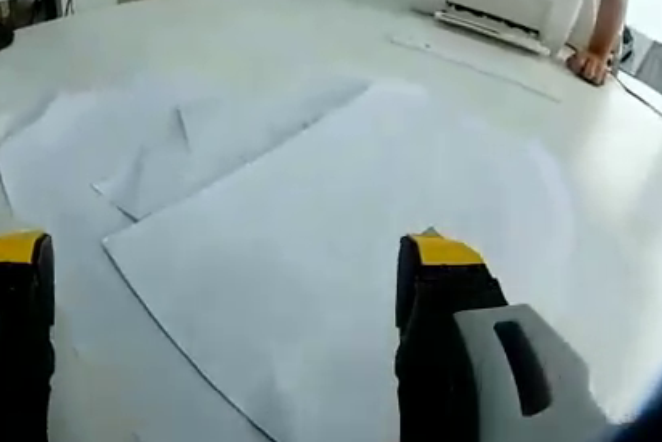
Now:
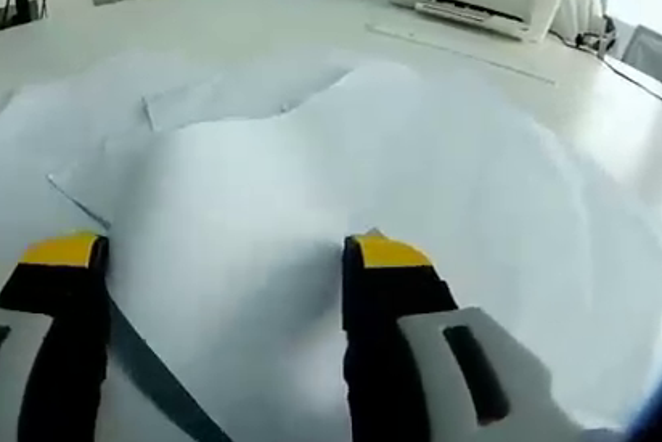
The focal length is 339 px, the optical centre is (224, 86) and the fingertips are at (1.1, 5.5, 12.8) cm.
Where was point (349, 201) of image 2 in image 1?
[362, 217]
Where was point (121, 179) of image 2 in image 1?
[160, 189]
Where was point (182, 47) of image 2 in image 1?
[210, 54]
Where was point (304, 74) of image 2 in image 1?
[326, 88]
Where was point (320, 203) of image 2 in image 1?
[339, 219]
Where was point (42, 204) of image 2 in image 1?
[90, 212]
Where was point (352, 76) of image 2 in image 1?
[371, 93]
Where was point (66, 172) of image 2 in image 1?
[109, 181]
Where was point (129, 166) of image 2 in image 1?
[167, 176]
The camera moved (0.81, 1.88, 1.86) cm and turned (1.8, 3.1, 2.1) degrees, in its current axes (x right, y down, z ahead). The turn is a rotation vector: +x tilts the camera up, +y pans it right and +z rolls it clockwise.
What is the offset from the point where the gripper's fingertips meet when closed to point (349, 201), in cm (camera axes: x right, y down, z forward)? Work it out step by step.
Same point in image 1: (362, 217)
Lens distortion: too large to triangulate
Depth ≈ 13.9 cm
Right of the camera ≈ 5.6 cm
Down from the camera ≈ 5.2 cm
Offset = (right, down, depth) − fingertips = (5.6, 5.2, 13.9) − (1.1, 5.5, 12.8) = (4.5, -0.3, 1.1) cm
If I closed now, would that point be between the fingertips? maybe
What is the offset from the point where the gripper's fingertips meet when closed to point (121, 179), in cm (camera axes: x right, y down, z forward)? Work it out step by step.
Same point in image 1: (160, 189)
Lens distortion: small
Corrected for the turn = (160, 189) rotated by (-1.8, -3.1, -2.1) degrees = (144, 205)
Parallax in y = 205 − 179 = 26 px
Pixels from centre = 205 − 86 = 119 px
Depth = (focal length × move down − pixels from centre × move ahead) / parallax = (339 × 1.88 − 119 × 1.86) / 26 = (637.32 − 221.34) / 26 = 415.98 / 26 = 16.0 cm
Right of the camera ≈ -5.2 cm
Down from the camera ≈ 4.7 cm
Offset = (right, down, depth) − fingertips = (-5.2, 4.7, 16.0) − (1.1, 5.5, 12.8) = (-6.3, -0.8, 3.2) cm
If I closed now, would that point be between the fingertips? no
